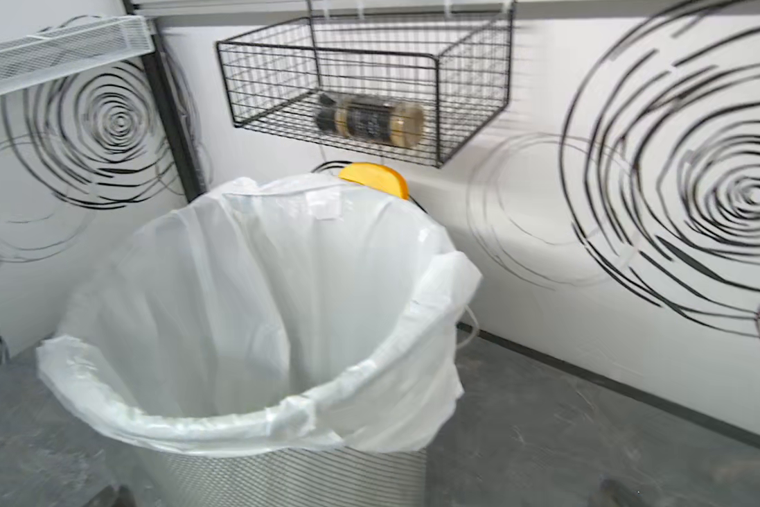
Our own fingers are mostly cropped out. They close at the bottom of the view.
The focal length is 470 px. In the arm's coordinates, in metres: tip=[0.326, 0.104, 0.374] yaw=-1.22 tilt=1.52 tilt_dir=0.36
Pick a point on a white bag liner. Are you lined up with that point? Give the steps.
White bag liner: pixel (258, 286)
Spot straight below the gripper: below the image
Error right in the image: about -0.119 m
Error up in the image: about 0.306 m
Image right, in the arm's axes = (cos(yaw), sin(yaw)) = (cos(-1.22), sin(-1.22)) = (0.344, -0.939)
Image up, in the arm's axes = (-sin(yaw), cos(yaw)) = (0.939, 0.344)
Move = error right * image right + error up * image up = -0.119 * (0.344, -0.939) + 0.306 * (0.939, 0.344) = (0.246, 0.217) m
Target = tip + move = (0.326, 0.104) + (0.246, 0.217) = (0.572, 0.321) m
Length of the move = sqrt(0.246^2 + 0.217^2) = 0.328 m
Lined up (within 0.02 m)? 0.328 >= 0.02, so no
